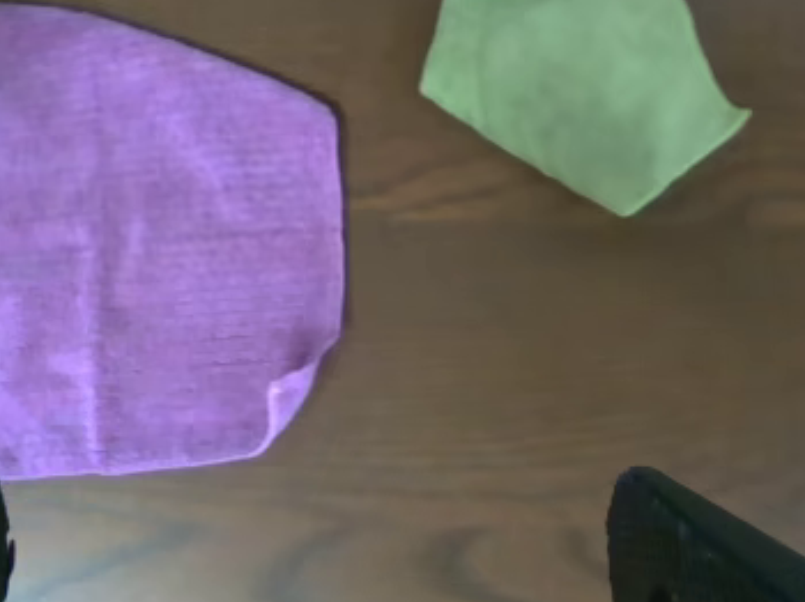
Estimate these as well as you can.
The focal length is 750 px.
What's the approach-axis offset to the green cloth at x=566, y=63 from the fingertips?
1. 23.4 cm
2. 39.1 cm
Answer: 2
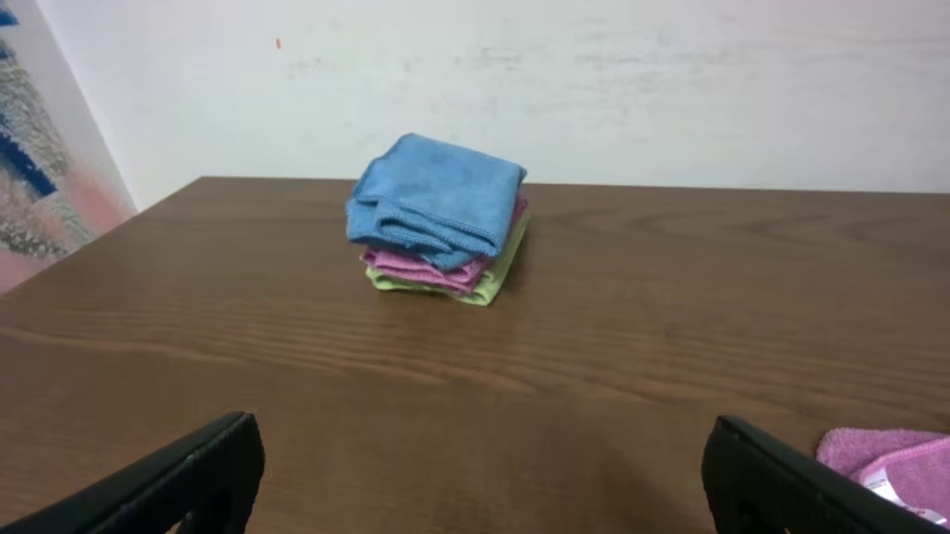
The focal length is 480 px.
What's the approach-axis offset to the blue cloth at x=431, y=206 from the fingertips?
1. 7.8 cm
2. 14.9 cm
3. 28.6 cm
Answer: 3
